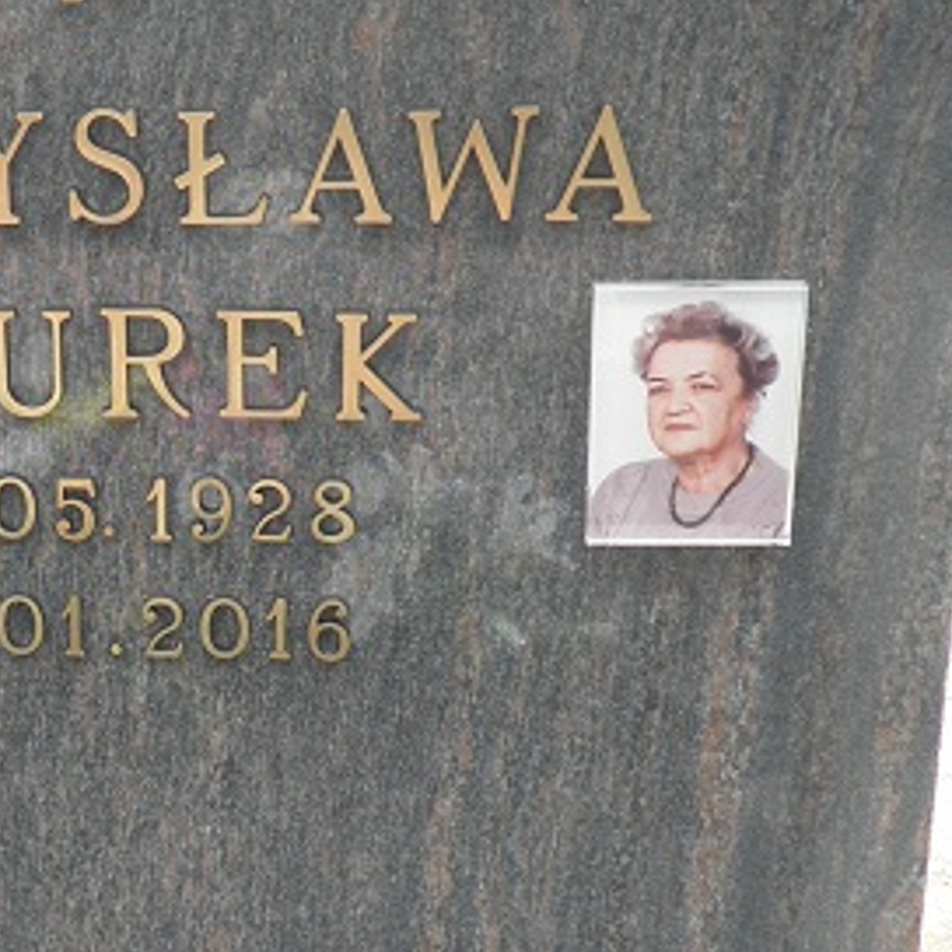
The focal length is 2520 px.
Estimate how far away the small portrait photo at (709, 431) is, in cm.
111.2
